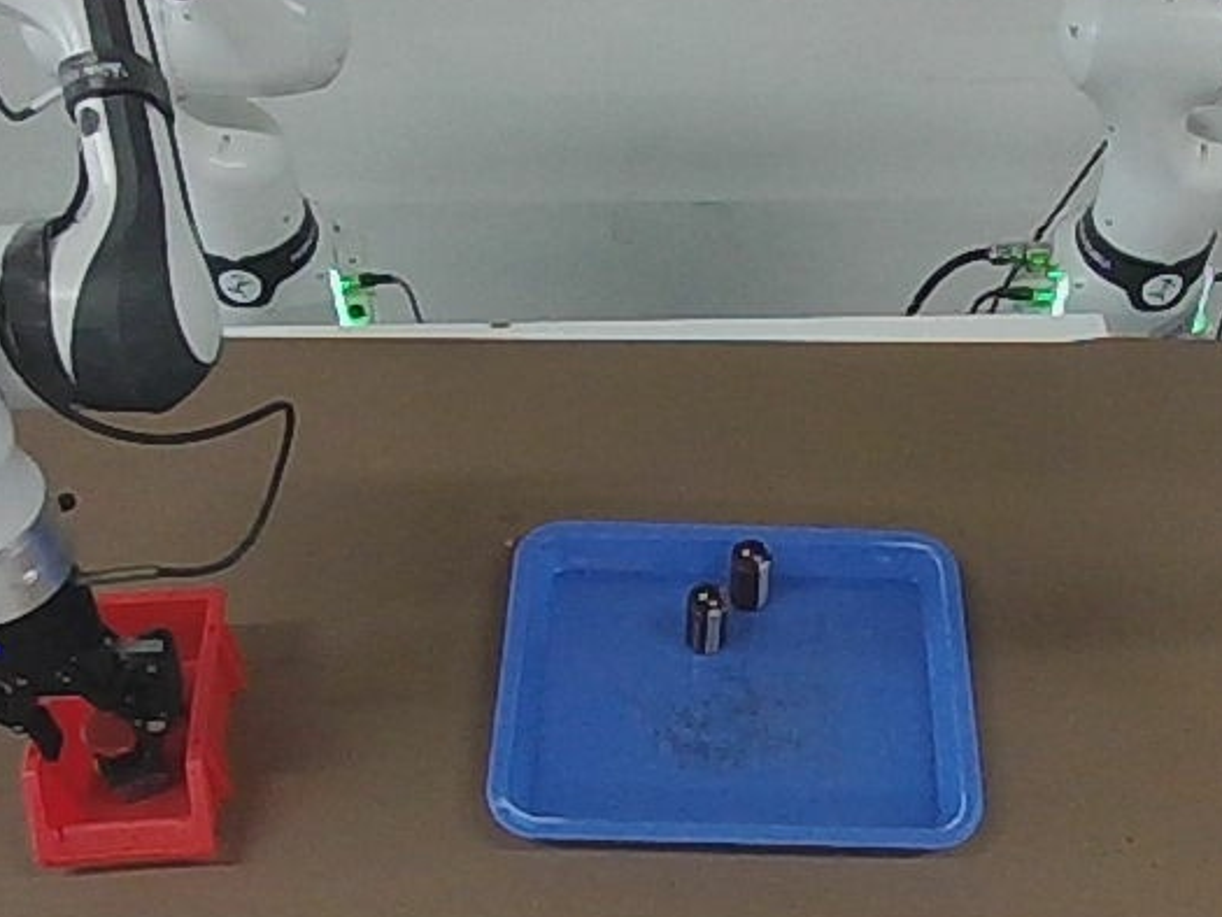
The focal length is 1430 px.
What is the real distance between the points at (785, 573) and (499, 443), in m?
0.266
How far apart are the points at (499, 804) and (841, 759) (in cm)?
24.0
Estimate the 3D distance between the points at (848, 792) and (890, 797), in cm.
2.9
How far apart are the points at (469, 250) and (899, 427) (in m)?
0.962
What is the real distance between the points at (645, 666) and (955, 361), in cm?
41.3
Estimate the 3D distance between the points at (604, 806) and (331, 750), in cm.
19.8
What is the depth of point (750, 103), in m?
1.775
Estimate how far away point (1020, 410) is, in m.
1.204
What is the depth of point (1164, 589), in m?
1.091
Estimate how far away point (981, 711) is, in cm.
101.2
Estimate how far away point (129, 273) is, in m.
0.706
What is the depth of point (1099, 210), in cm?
130.8
